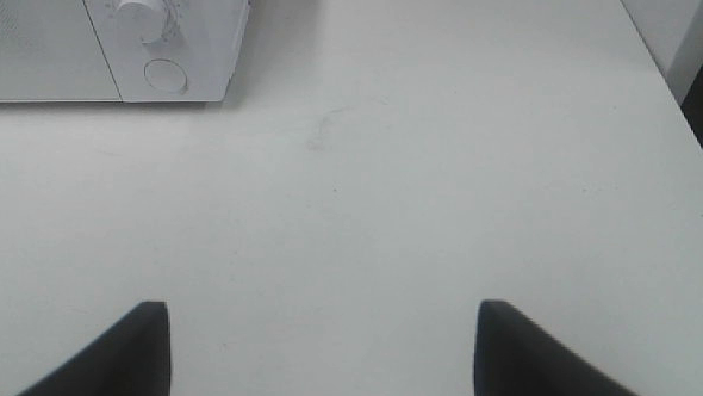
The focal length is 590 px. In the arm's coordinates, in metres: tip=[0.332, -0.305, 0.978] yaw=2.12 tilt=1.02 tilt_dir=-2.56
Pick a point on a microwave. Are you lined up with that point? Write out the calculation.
Microwave: at (61, 19)
Spot straight below the gripper: below the image
Gap right in the image ≈ -0.211 m
Gap up in the image ≈ 0.351 m
Image right, in the arm's axes = (cos(yaw), sin(yaw)) = (cos(2.12), sin(2.12)) = (-0.522, 0.853)
Image up, in the arm's axes = (-sin(yaw), cos(yaw)) = (-0.853, -0.522)
Move = gap right × image right + gap up × image up = -0.211 × (-0.522, 0.853) + 0.351 × (-0.853, -0.522) = (-0.189, -0.363) m
Goal = tip + move = (0.332, -0.305) + (-0.189, -0.363) = (0.143, -0.668) m
Distance to move = √((-0.189)² + (-0.363)²) = 0.409 m
Lined up (within 0.02 m)? 0.409 ≥ 0.02, so no
